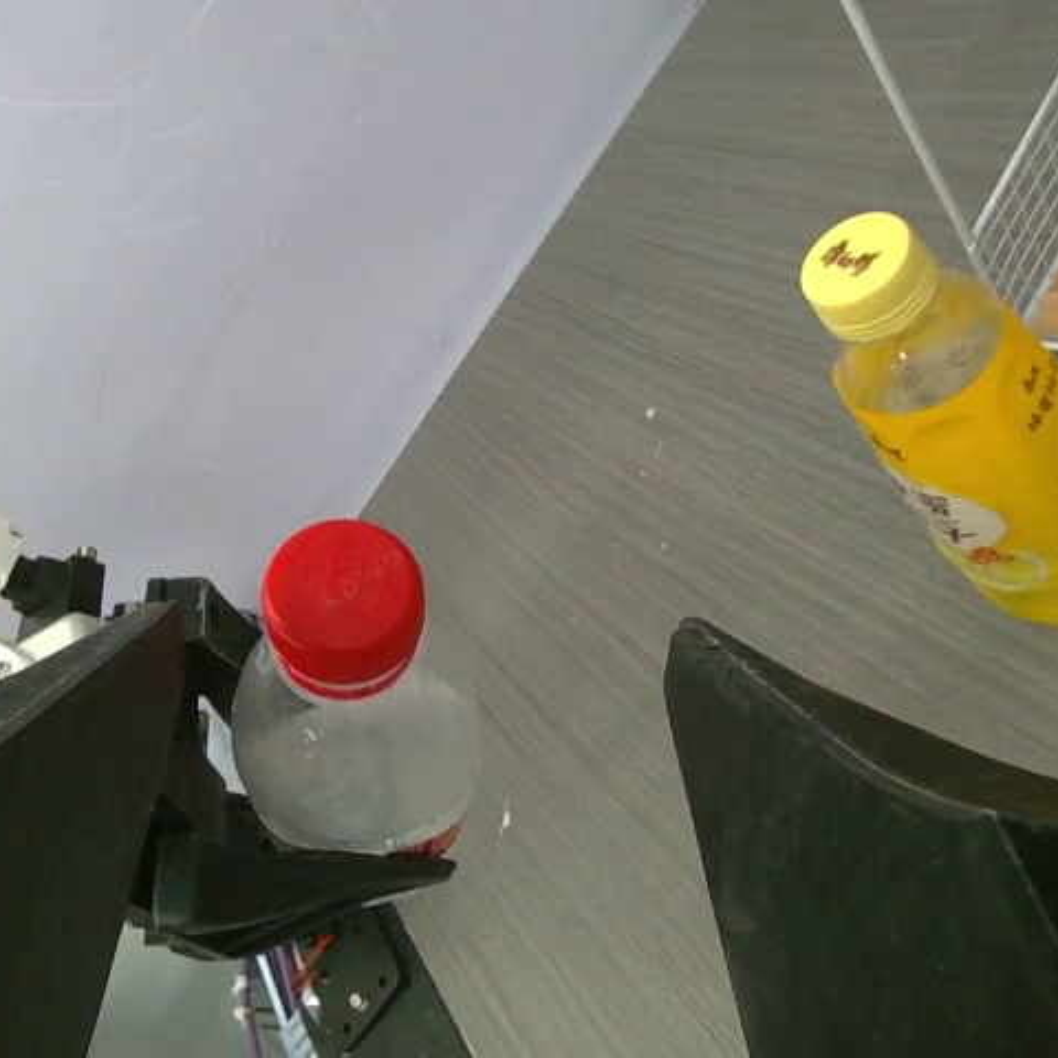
Input: To drag the yellow cap located at (869, 274) away from the red cap located at (340, 594), should I pull it rightward in the picture?
Output: Yes
Input: If the yellow bottle located at (992, 441) were moved halfway toward the red cap located at (340, 594), would it then be right of the red cap located at (340, 594) in the camera's view?
Output: Yes
Input: Suppose two grippers wait at opposite side edges of the image. Which one, right or left, has the longer reach to the yellow bottle located at (992, 441)?
Output: Left
Input: If the screen darkens row by row starting at the bottom, which of the red cap located at (340, 594) or the yellow cap located at (869, 274) goes dark first?
Output: The red cap
Input: If fog creeps into the image from the top edge, which of the yellow cap located at (869, 274) or the yellow bottle located at (992, 441) is swallowed first?
Output: The yellow cap
